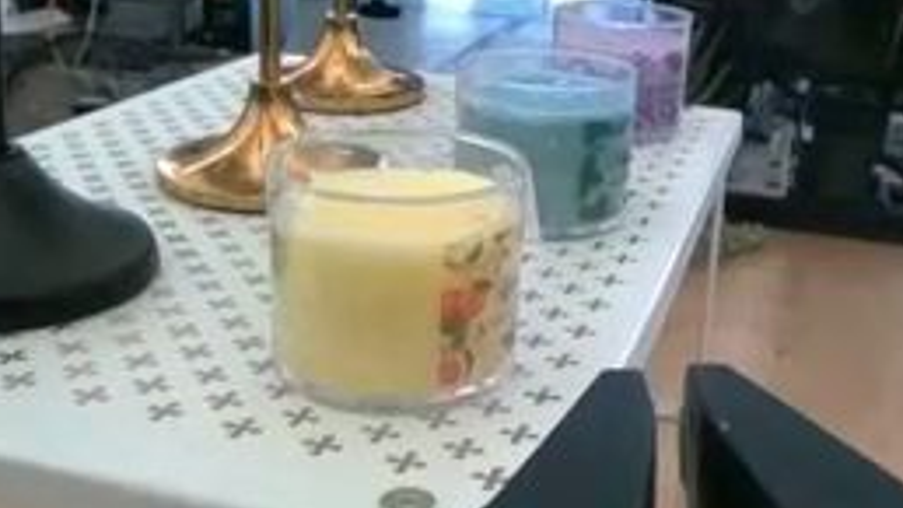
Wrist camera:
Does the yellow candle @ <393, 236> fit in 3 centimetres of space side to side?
no

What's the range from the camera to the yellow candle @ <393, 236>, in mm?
206 millimetres

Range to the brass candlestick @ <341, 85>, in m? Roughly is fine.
0.42 metres

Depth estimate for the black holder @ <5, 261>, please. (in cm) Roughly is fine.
24 centimetres

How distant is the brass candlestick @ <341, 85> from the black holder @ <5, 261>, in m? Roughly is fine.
0.20 metres

